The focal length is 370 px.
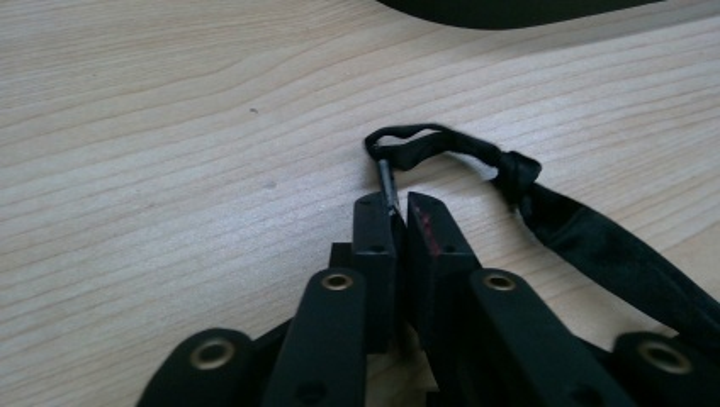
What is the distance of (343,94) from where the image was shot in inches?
5.36

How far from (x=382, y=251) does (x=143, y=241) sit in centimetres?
7.9

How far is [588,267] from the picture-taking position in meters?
0.096

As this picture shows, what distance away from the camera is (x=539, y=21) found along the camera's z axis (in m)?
0.152

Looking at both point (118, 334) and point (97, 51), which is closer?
point (118, 334)

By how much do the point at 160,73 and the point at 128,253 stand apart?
6.9 cm

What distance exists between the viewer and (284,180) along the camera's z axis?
0.121m

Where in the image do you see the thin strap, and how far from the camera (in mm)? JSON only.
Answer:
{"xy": [388, 178], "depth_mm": 100}

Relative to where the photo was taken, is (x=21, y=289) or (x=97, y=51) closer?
(x=21, y=289)

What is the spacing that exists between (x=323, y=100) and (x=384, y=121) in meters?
0.024

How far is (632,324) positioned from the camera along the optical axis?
91 mm

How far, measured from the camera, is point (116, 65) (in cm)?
13.8

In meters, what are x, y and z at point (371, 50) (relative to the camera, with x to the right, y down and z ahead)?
(0.004, -0.061, 0.145)

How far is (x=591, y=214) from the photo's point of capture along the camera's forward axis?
0.293 ft

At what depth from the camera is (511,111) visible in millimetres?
136

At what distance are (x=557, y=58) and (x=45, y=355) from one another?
198 mm

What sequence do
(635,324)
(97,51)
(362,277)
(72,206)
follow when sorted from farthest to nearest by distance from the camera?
(97,51) → (72,206) → (635,324) → (362,277)

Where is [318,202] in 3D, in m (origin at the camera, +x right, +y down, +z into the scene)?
(-0.013, 0.000, 0.119)
